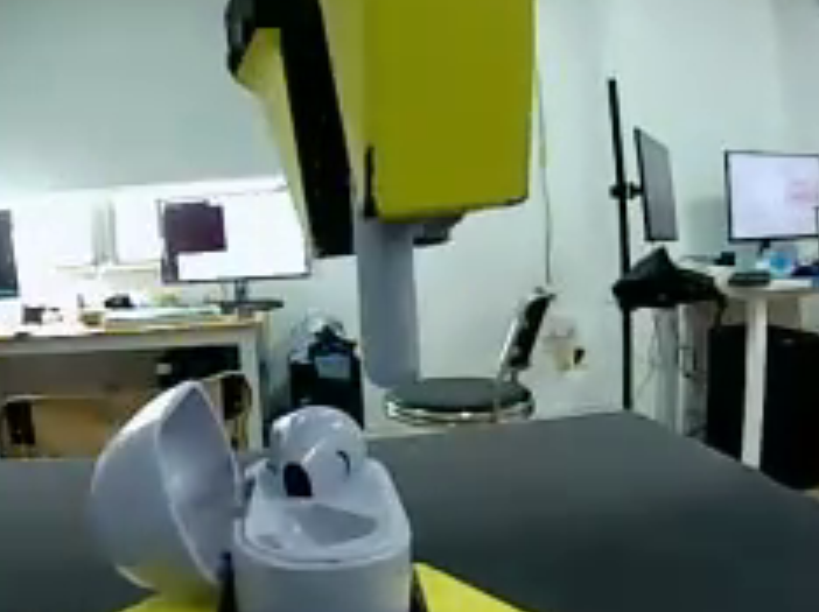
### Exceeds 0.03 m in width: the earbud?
no

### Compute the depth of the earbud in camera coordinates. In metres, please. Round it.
0.10 m

